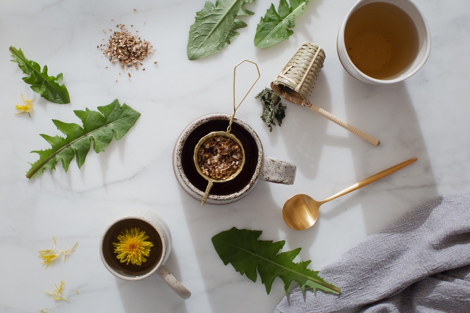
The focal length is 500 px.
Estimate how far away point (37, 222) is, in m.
0.550
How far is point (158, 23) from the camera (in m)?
0.552
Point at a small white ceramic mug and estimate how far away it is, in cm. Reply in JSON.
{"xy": [250, 167], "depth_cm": 50.9}
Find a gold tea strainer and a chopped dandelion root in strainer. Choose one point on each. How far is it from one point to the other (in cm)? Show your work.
Gold tea strainer: at (221, 144), depth ≈ 50.5 cm
Chopped dandelion root in strainer: at (219, 157), depth ≈ 50.6 cm
Offset across the image ≈ 1.4 cm
Depth offset = 50.6 - 50.5 = 0.1 cm
Straight-line distance = √(offset across the image² + depth offset²) = √(1.4² + 0.1²) = 1.4 cm
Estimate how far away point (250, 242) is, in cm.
54.1
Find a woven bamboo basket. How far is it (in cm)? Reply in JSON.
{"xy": [304, 84], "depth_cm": 50.5}
